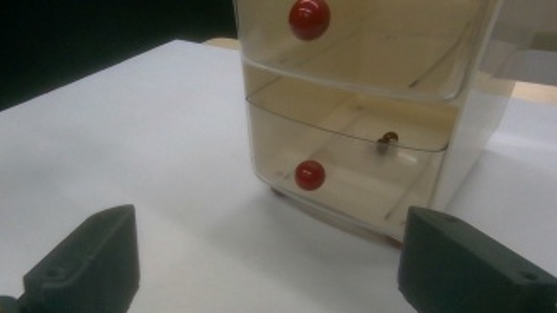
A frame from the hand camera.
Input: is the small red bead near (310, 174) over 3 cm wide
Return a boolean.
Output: False
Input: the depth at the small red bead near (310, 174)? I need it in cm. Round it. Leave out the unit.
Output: 20
